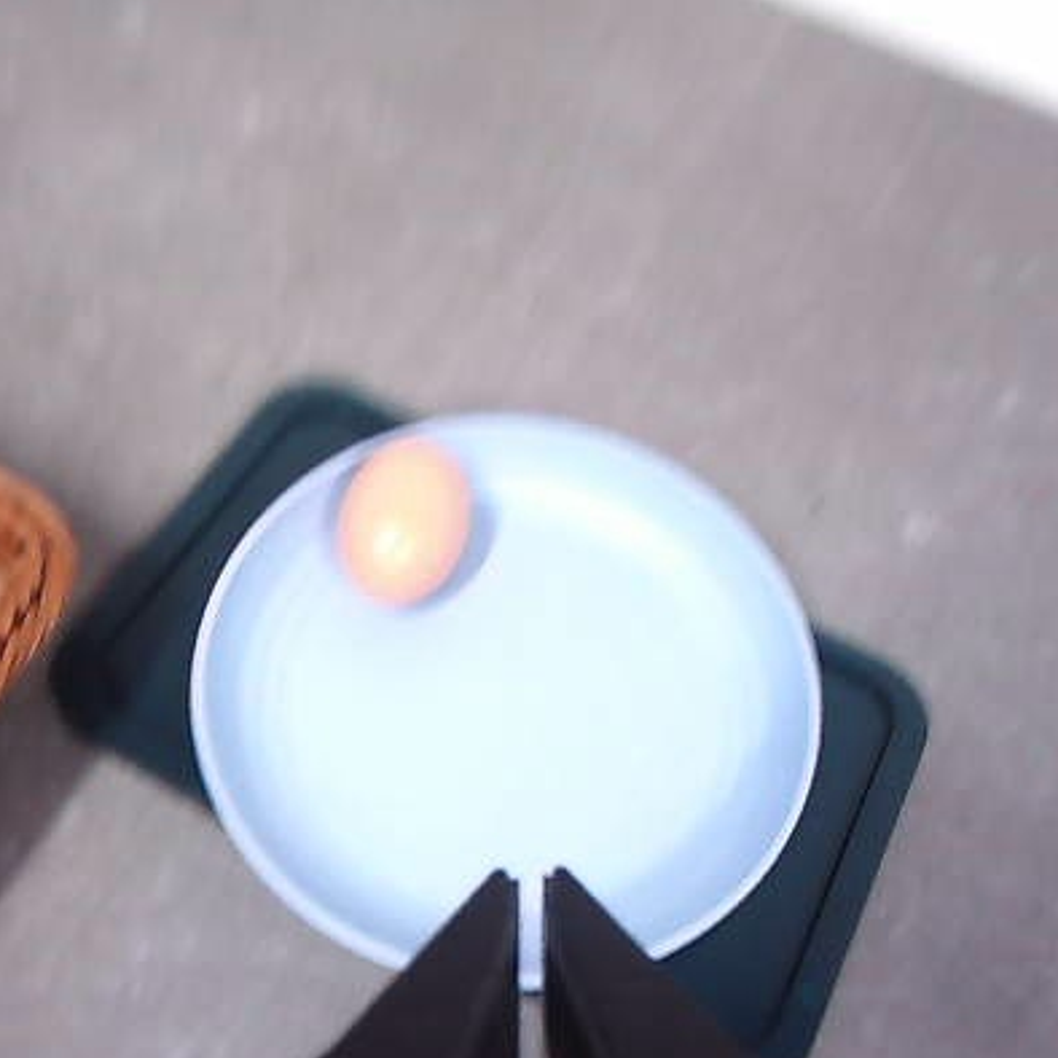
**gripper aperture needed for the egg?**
It measures about 4.3 centimeters.

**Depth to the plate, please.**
That's 39.6 centimeters.

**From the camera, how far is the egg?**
About 39.5 centimeters from the camera.

